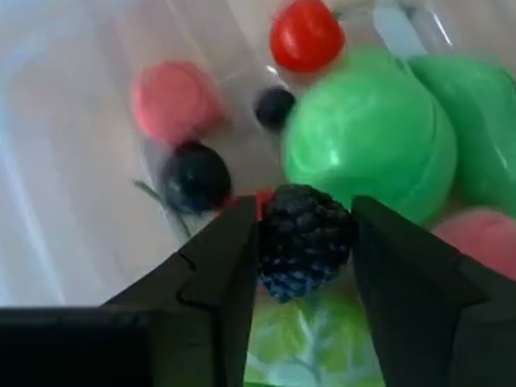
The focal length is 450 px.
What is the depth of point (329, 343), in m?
0.125
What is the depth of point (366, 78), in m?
0.118
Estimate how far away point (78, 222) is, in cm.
16.6
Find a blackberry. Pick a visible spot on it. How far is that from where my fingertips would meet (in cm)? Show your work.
Where the fingertips would meet: pixel (312, 220), depth ≈ 11.0 cm
Blackberry: pixel (305, 242), depth ≈ 9.4 cm
Forward = object depth - fingertip depth = 9.4 - 11.0 = -1.6 cm
Right of the fingertips ≈ -0.3 cm
Down from the fingertips ≈ 0.2 cm
Distance = √(forward² + right² + down²) = √((-1.6)² + (-0.3)² + 0.2²) = 1.6 cm
